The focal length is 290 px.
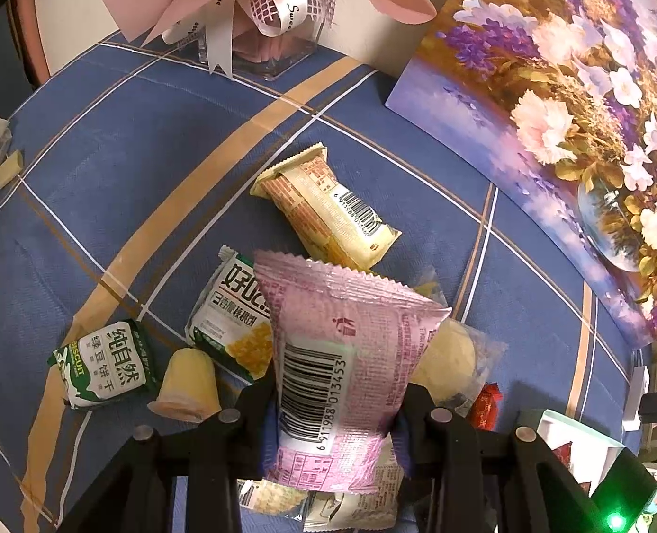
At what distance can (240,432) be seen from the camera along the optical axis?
0.225ft

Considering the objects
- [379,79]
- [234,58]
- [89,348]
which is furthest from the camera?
[379,79]

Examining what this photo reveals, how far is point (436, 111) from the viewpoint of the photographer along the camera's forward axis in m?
0.26

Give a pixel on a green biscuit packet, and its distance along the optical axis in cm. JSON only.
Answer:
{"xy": [105, 368], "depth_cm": 12.1}

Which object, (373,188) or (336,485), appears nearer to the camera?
(336,485)

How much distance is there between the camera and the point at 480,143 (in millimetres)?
260

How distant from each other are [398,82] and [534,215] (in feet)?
0.71

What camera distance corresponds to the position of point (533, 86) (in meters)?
0.18

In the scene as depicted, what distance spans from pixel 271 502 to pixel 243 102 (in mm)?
320

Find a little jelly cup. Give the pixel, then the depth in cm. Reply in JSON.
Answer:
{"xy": [188, 382], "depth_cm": 12.6}

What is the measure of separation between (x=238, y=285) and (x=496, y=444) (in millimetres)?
143

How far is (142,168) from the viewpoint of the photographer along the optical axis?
194mm

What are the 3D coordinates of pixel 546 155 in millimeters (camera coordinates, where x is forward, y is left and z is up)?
(225, -227, 121)

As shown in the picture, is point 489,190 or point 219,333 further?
point 489,190

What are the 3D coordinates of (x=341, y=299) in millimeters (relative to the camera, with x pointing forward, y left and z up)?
(83, -4, -9)

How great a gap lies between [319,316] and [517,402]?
23.4 centimetres

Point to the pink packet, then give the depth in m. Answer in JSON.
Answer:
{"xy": [342, 340], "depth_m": 0.076}

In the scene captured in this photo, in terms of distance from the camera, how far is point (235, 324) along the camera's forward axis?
5.86 inches

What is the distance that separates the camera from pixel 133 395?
13.0 centimetres

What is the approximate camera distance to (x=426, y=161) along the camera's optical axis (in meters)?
0.27
